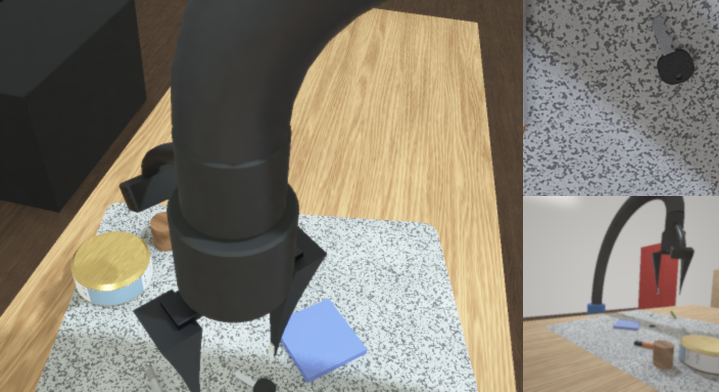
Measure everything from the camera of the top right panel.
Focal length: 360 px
Question: Which is farther away in this picture, point 590,163 or point 553,65?
Answer: point 590,163

Question: How far is point 684,151 from where the picture was taken (millimetres)?
Answer: roughly 250 millimeters

Question: How far away from the viewer does point 603,56 sit (millimetres)?
Answer: roughly 211 millimeters

Question: i need the depth for point 568,102
Measure in millimetres.
Answer: roughly 226 millimeters

Question: Estimate, in the real 3D scene, the distance from point 684,151 to point 553,65. Measure in millimetres.
Answer: roughly 108 millimeters

Question: What's the distance to point 618,128 from the camera position (millimetres)?
Answer: roughly 238 millimeters

